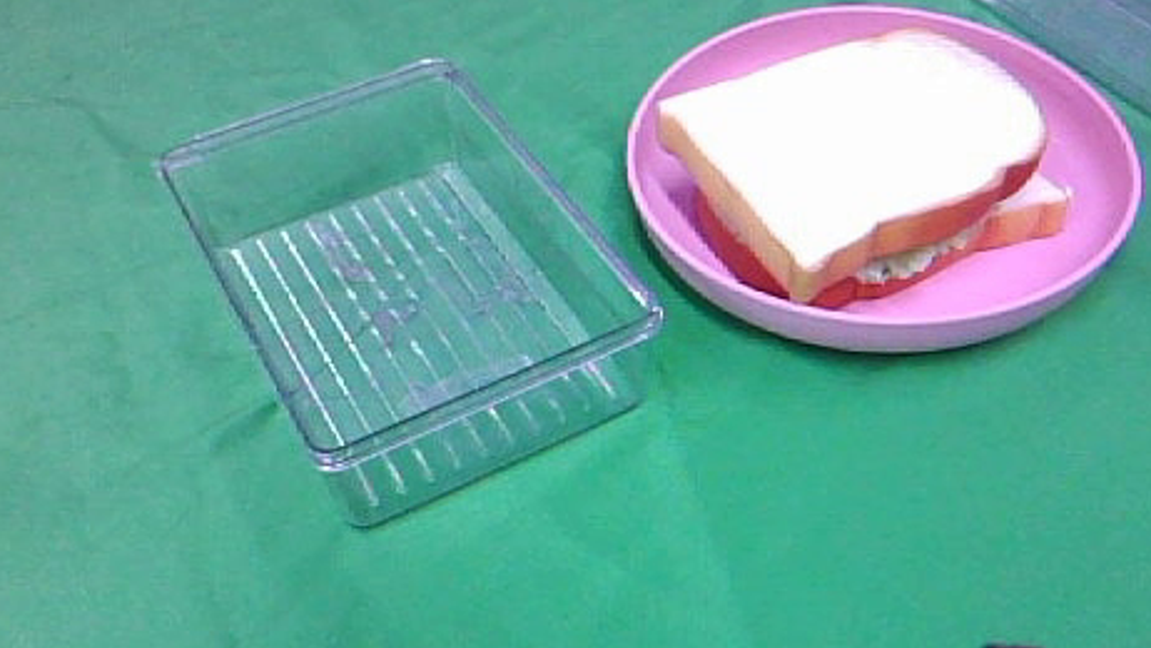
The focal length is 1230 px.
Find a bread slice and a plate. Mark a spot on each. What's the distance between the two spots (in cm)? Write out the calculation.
Bread slice: at (853, 153), depth ≈ 48.6 cm
Plate: at (1002, 290), depth ≈ 49.7 cm
Difference across the image ≈ 8.2 cm
Depth difference = 49.7 - 48.6 = 1.1 cm
Distance = √(difference across the image² + depth difference²) = √(8.2² + 1.1²) = 8.3 cm
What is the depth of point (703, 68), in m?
0.566
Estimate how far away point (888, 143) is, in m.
0.490
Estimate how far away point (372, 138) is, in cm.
54.3
